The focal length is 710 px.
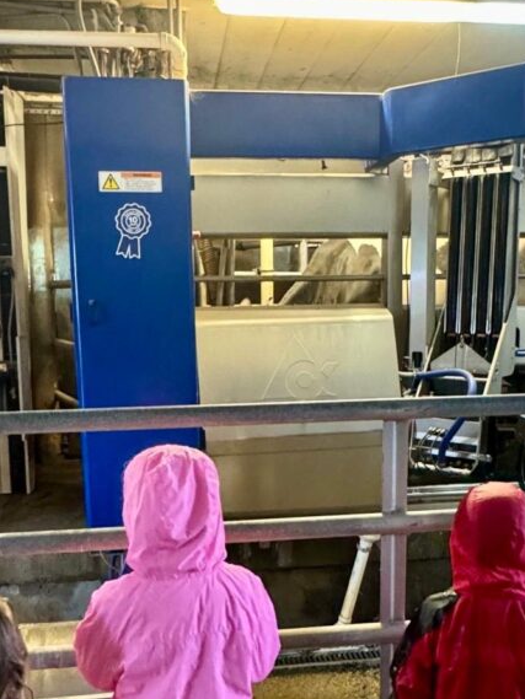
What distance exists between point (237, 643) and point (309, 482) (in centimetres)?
231

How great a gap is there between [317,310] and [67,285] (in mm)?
2331

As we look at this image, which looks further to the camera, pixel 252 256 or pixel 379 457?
pixel 252 256

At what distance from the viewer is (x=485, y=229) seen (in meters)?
3.45

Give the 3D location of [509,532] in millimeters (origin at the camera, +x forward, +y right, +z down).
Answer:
(1121, 399, 297)

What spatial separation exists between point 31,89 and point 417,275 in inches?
109

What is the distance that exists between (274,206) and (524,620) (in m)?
3.25

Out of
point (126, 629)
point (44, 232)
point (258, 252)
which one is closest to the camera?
point (126, 629)

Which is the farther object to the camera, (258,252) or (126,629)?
(258,252)

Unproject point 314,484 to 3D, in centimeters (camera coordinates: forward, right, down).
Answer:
(338, 25, 66)

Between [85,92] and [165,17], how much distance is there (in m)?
1.89

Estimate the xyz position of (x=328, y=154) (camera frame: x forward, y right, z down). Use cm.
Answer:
(317, 29, -83)

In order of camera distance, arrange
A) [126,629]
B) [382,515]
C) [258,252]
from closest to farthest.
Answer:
[126,629] → [382,515] → [258,252]

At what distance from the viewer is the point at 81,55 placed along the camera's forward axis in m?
4.76

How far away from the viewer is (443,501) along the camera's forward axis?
348 centimetres

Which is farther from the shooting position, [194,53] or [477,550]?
[194,53]

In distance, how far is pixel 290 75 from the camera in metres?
5.85

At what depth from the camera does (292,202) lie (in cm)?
410

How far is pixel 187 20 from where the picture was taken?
4.67 m

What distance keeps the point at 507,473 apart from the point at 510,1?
277 cm

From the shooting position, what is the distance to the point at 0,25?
4733 mm

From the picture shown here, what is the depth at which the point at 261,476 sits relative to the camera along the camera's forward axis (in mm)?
3346

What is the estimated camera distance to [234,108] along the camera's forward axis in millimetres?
3162
